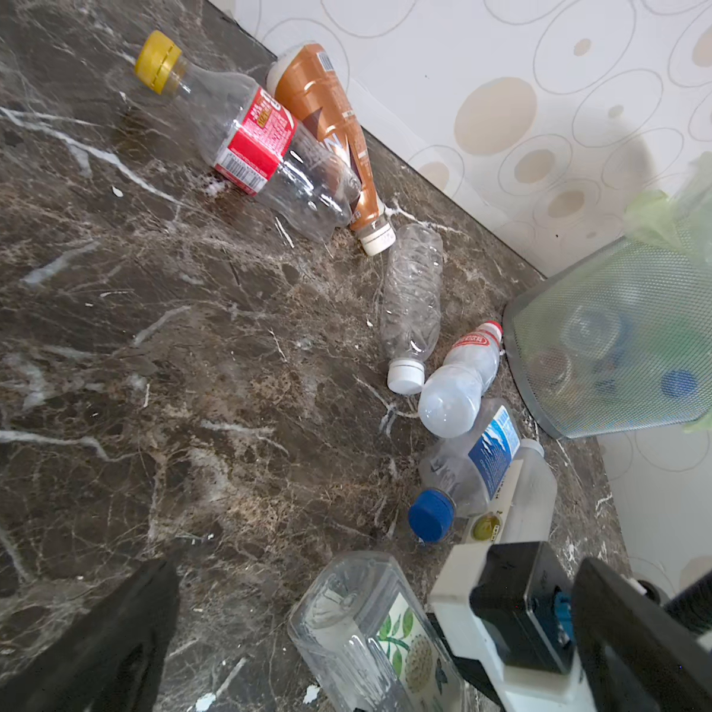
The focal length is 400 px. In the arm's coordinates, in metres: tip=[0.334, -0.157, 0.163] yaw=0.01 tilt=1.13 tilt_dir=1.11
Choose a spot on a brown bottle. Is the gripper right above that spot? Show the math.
Brown bottle: at (303, 85)
Where the gripper would land: (147, 583)
Gap right in the picture ~ 0.022 m
Gap up in the picture ~ 0.331 m
Picture right, in the arm's axes = (cos(yaw), sin(yaw)) = (cos(0.01), sin(0.01)) = (1.000, 0.010)
Picture up, in the arm's axes = (-sin(yaw), cos(yaw)) = (-0.010, 1.000)
Move = gap right * picture right + gap up * picture up = 0.022 * (1.000, 0.010) + 0.331 * (-0.010, 1.000) = (0.019, 0.331) m
Target = tip + move = (0.334, -0.157) + (0.019, 0.331) = (0.353, 0.174) m
Length of the move = sqrt(0.019**2 + 0.331**2) = 0.332 m
Lined up (within 0.02 m)? 0.332 >= 0.02, so no
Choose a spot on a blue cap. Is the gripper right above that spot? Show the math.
Blue cap: at (434, 510)
Where the gripper would land: (147, 583)
Gap right in the picture ~ 0.172 m
Gap up in the picture ~ 0.041 m
Picture right, in the arm's axes = (cos(yaw), sin(yaw)) = (cos(0.01), sin(0.01)) = (1.000, 0.010)
Picture up, in the arm's axes = (-sin(yaw), cos(yaw)) = (-0.010, 1.000)
Move = gap right * picture right + gap up * picture up = 0.172 * (1.000, 0.010) + 0.041 * (-0.010, 1.000) = (0.172, 0.043) m
Target = tip + move = (0.334, -0.157) + (0.172, 0.043) = (0.506, -0.114) m
Length of the move = sqrt(0.172**2 + 0.043**2) = 0.177 m
Lined up (within 0.02 m)? 0.177 >= 0.02, so no
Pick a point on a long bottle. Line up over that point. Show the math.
Long bottle: at (244, 134)
Where the gripper would land: (147, 583)
Gap right in the picture ~ -0.015 m, ignoring height (the point only appears right of the landing spot because of the viewpoint)
Gap up in the picture ~ 0.242 m
Picture right, in the arm's axes = (cos(yaw), sin(yaw)) = (cos(0.01), sin(0.01)) = (1.000, 0.010)
Picture up, in the arm's axes = (-sin(yaw), cos(yaw)) = (-0.010, 1.000)
Move = gap right * picture right + gap up * picture up = -0.015 * (1.000, 0.010) + 0.242 * (-0.010, 1.000) = (-0.017, 0.242) m
Target = tip + move = (0.334, -0.157) + (-0.017, 0.242) = (0.317, 0.085) m
Length of the move = sqrt((-0.017)**2 + 0.242**2) = 0.243 m
Lined up to begin with (within 0.02 m)? 0.243 >= 0.02, so no
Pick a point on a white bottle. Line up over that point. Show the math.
White bottle: at (454, 391)
Where the gripper would land: (147, 583)
Gap right in the picture ~ 0.185 m
Gap up in the picture ~ 0.126 m
Picture right, in the arm's axes = (cos(yaw), sin(yaw)) = (cos(0.01), sin(0.01)) = (1.000, 0.010)
Picture up, in the arm's axes = (-sin(yaw), cos(yaw)) = (-0.010, 1.000)
Move = gap right * picture right + gap up * picture up = 0.185 * (1.000, 0.010) + 0.126 * (-0.010, 1.000) = (0.184, 0.128) m
Target = tip + move = (0.334, -0.157) + (0.184, 0.128) = (0.518, -0.029) m
Length of the move = sqrt(0.184**2 + 0.128**2) = 0.224 m
Lined up to begin with (within 0.02 m)? 0.224 >= 0.02, so no
